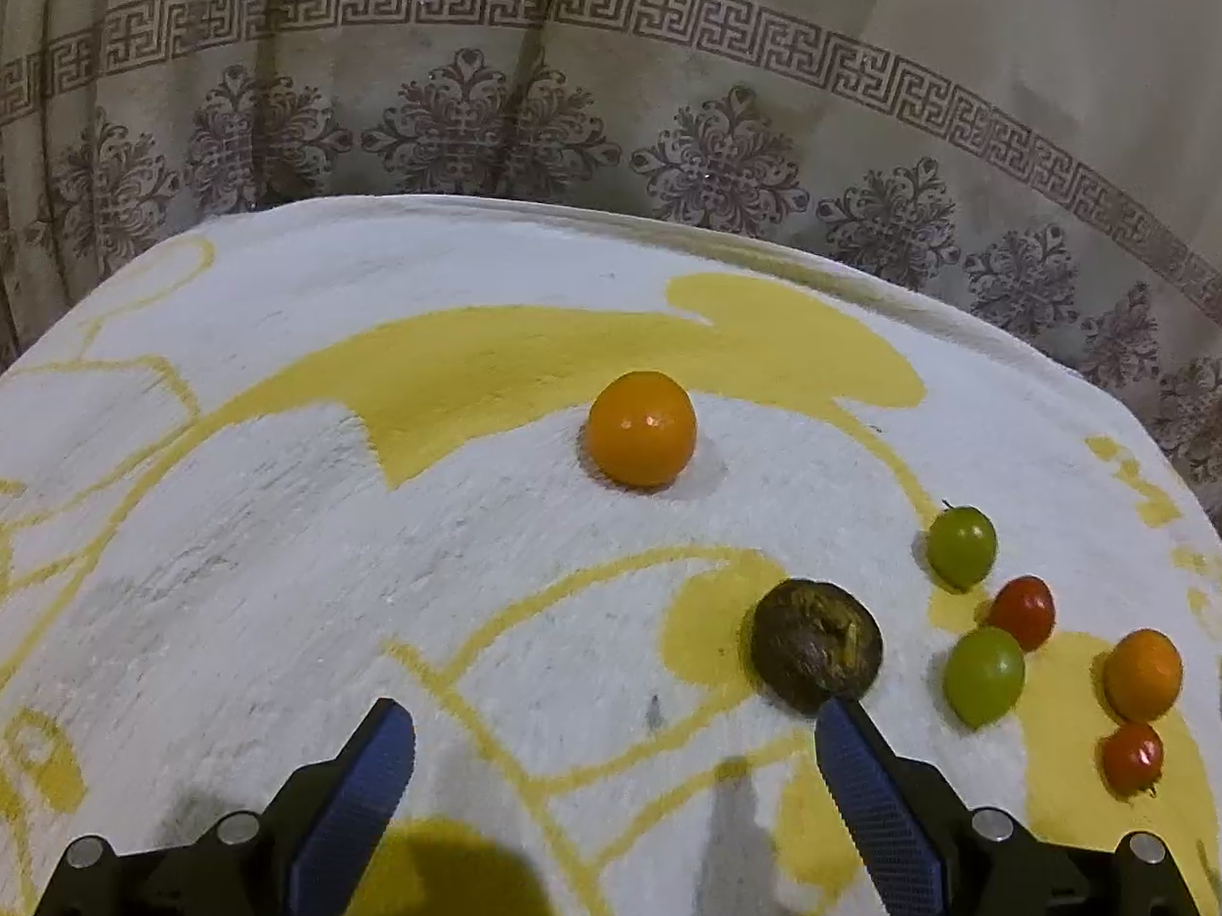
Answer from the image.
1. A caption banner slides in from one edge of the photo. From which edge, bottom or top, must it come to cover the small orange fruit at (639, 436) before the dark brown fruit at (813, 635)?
top
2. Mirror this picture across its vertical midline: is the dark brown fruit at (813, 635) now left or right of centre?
left
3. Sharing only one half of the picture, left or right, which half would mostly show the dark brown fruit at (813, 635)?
right
